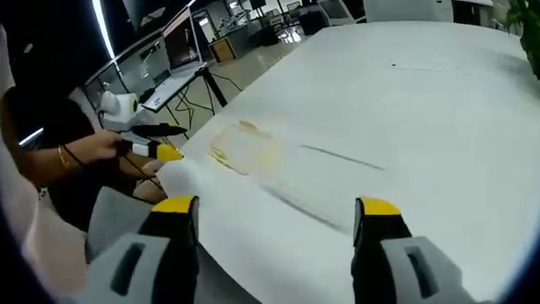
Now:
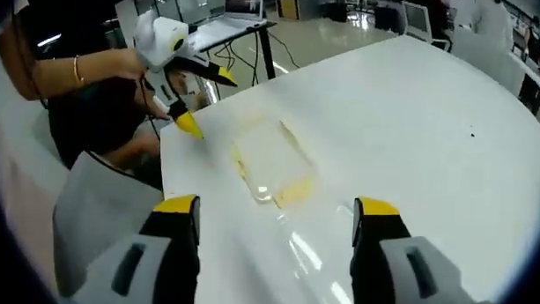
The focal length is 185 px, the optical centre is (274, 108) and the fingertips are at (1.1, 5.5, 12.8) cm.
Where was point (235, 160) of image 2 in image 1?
[216, 156]
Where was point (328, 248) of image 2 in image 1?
[314, 186]
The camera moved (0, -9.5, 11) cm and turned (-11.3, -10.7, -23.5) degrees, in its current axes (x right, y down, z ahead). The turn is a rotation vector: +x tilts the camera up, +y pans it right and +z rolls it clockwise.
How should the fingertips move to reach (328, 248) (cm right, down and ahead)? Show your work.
Same point in image 1: (314, 186)
Lens distortion: too large to triangulate
Estimated depth ≈ 17.3 cm
Right of the camera ≈ 6.6 cm
Down from the camera ≈ 17.2 cm
Offset = (right, down, depth) − fingertips = (6.6, 17.2, 17.3) − (1.1, 5.5, 12.8) = (5.5, 11.7, 4.5) cm
Would the fingertips close on that exact spot? no
